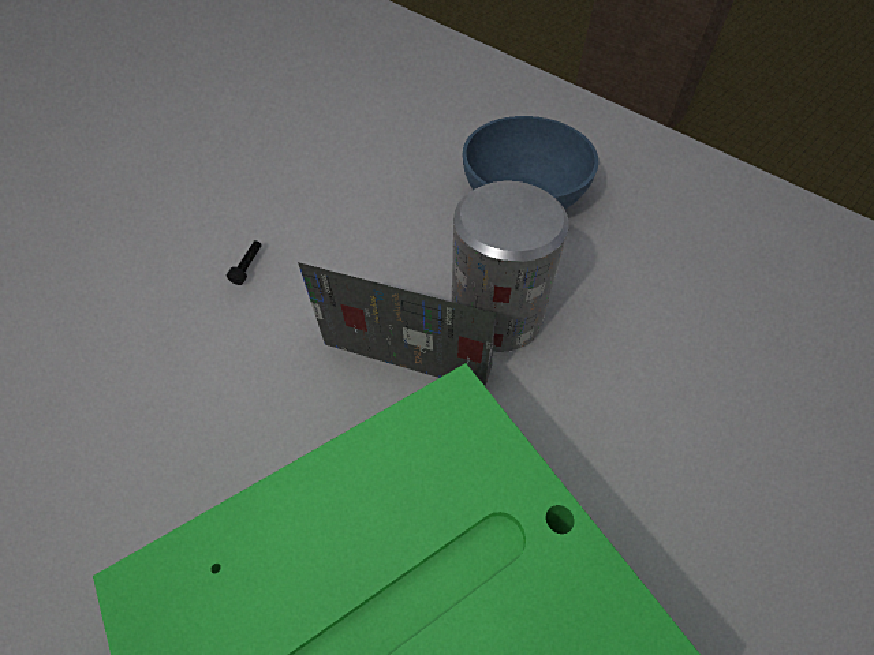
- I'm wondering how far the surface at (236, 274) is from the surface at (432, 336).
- approximately 191 millimetres
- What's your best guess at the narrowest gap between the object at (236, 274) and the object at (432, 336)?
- approximately 92 millimetres
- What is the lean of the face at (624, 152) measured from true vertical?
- approximately 90°
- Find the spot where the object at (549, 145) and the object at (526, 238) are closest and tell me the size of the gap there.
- approximately 52 millimetres
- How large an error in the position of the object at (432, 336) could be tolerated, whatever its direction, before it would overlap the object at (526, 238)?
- approximately 10 millimetres
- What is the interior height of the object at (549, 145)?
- approximately 49 millimetres
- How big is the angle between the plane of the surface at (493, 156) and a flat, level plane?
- approximately 55°
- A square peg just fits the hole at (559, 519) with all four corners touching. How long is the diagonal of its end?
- approximately 14 millimetres
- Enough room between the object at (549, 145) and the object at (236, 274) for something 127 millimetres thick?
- yes
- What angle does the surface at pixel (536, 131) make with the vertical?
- approximately 14°
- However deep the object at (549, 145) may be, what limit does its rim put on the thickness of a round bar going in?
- approximately 115 millimetres
